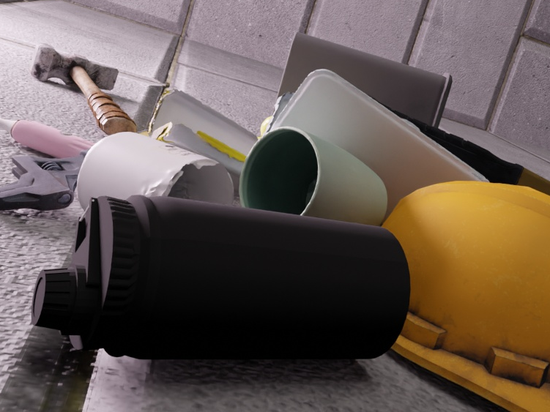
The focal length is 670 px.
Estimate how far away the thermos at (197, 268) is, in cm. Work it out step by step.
Opposite edges: (37, 278), (409, 278)
Actual size across the view ≈ 21.3 cm
Size in the image = 409 - 37 = 372 px
Depth = focal length * actual size / size in the image = 670 * 21.3 / 372 = 38.4 cm
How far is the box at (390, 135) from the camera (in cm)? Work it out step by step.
Opposite edges: (323, 68), (480, 181)
Actual size across the view ≈ 18.9 cm
Size in the image = sqrt((480 - 323)^2 + (181 - 68)^2) = 193 px
Depth = focal length * actual size / size in the image = 670 * 18.9 / 193 = 65.6 cm
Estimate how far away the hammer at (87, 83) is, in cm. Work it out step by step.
Opposite edges: (36, 48), (136, 128)
Actual size across the view ≈ 17.0 cm
Size in the image = sqrt((136 - 36)^2 + (128 - 48)^2) = 128 px
Depth = focal length * actual size / size in the image = 670 * 17.0 / 128 = 89.0 cm
